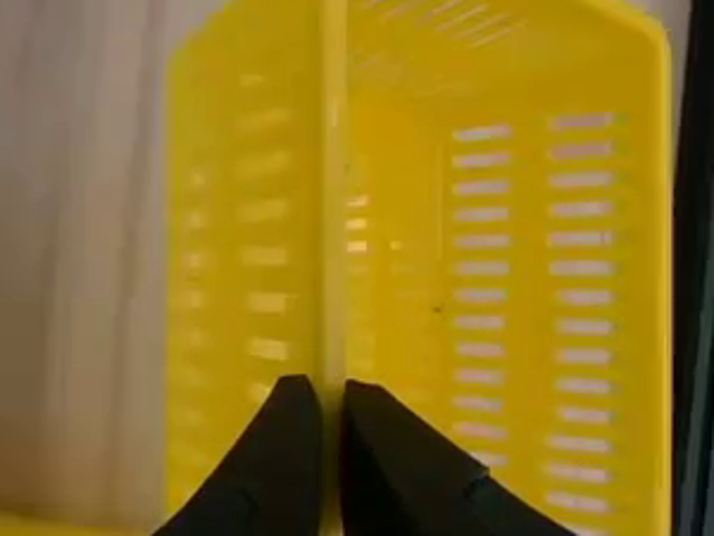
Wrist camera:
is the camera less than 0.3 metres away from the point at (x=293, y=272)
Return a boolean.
true
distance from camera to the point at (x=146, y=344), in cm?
roughly 25.4 centimetres
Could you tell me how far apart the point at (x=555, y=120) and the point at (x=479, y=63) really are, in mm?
roughly 25 millimetres
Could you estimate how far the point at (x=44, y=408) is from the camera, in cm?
roughly 23.9 centimetres
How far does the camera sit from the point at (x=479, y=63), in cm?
roughly 19.4 centimetres
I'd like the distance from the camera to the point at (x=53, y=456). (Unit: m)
roughly 0.240 metres
